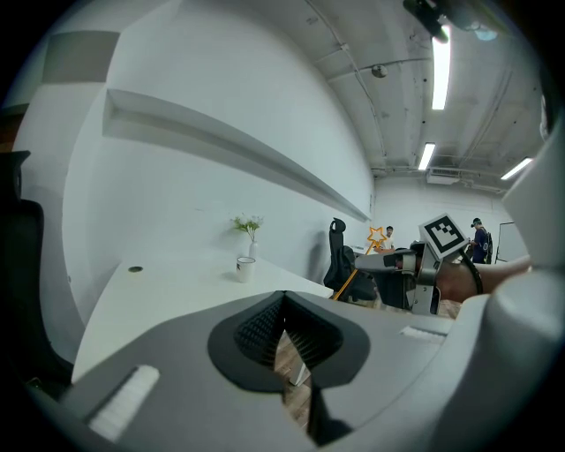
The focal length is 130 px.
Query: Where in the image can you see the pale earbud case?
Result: Can't see any pale earbud case.
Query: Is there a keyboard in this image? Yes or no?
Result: No.
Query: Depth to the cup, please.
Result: 50.6 centimetres.
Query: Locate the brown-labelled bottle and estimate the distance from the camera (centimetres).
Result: No brown-labelled bottle in view.
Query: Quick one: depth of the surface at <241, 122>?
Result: 57.1 centimetres.
